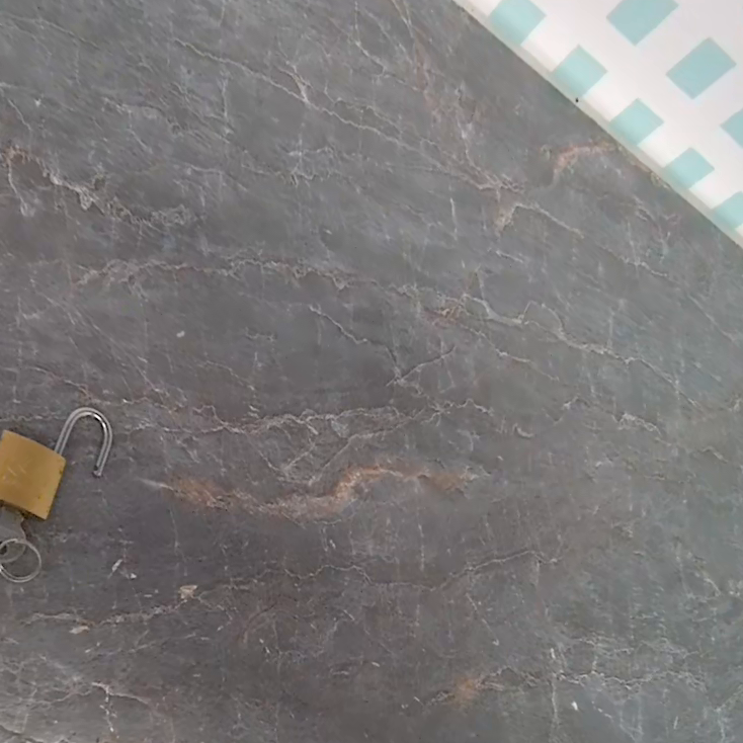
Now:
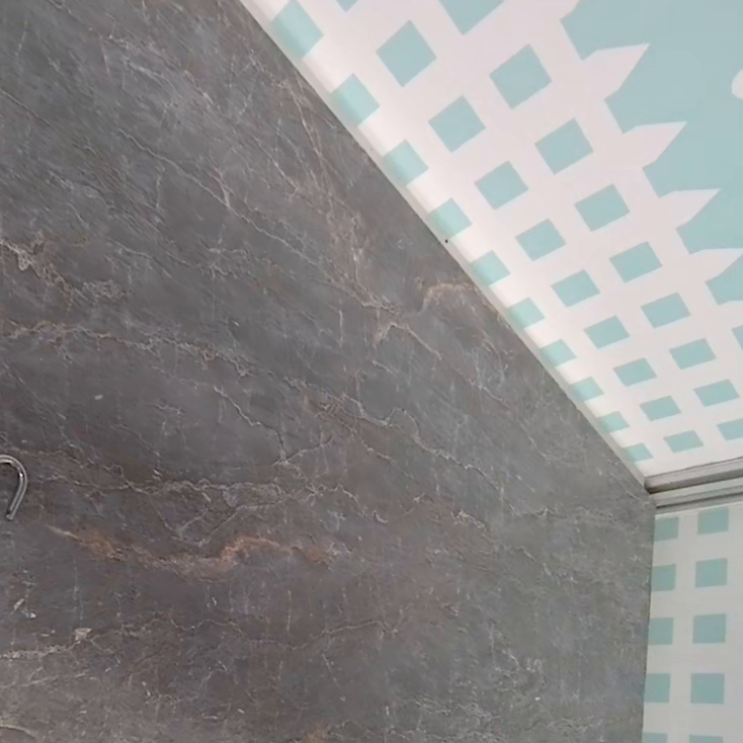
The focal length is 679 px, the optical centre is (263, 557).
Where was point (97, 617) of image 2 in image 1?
[202, 573]
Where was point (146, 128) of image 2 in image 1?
[204, 31]
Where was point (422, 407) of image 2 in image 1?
[564, 296]
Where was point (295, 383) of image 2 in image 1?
[404, 289]
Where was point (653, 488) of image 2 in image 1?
out of view
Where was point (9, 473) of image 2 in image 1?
[92, 427]
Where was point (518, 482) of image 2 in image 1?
[698, 371]
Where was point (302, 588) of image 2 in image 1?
[435, 521]
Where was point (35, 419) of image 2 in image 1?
[115, 366]
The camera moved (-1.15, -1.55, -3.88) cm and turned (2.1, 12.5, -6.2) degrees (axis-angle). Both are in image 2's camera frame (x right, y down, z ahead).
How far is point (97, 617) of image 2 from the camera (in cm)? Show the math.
In image 1: (202, 573)
Lens distortion: small
With the camera's turn undone = (202, 573) rotated by (-2.1, -12.5, 6.2) degrees = (44, 584)
Shift in x = 44 − 97 = -53 px
Pixels from centre = 44 − 263 = -219 px
Depth = (focal length × move right − pixels from centre × move ahead) / shift = (679 × (-1.15) − (-219) × (-3.88)) / (-53) = (-780.85 − 849.72) / (-53) = -1630.57 / (-53) = 30.8 cm
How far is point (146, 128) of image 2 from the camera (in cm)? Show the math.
In image 1: (204, 31)
Lens distortion: small, but non-square pixels can throw off triangulation
Depth by eye ≈ 36.1 cm
